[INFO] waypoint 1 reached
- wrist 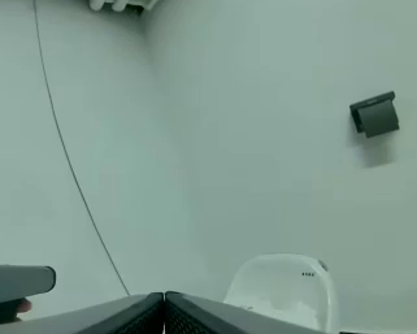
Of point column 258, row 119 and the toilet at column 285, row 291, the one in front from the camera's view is the toilet at column 285, row 291.
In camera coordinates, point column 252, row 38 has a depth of 102.4 cm.
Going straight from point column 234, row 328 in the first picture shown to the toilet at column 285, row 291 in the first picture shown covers 74.4 cm.
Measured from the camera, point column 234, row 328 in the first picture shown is 6.9 cm away.
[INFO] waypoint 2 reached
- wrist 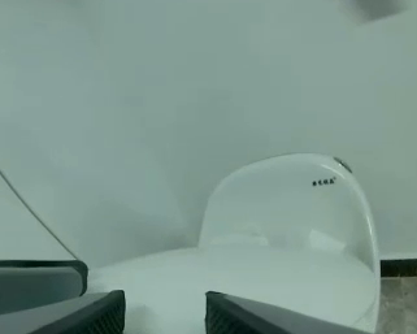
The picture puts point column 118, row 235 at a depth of 77.4 cm.
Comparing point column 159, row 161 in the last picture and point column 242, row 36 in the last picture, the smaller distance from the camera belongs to point column 242, row 36 in the last picture.
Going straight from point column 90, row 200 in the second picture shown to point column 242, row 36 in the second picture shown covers 84.7 cm.
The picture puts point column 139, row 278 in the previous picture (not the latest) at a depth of 90.3 cm.
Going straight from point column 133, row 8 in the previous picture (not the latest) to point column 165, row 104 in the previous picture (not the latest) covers 119.1 cm.
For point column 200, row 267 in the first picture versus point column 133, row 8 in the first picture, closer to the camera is point column 200, row 267 in the first picture.
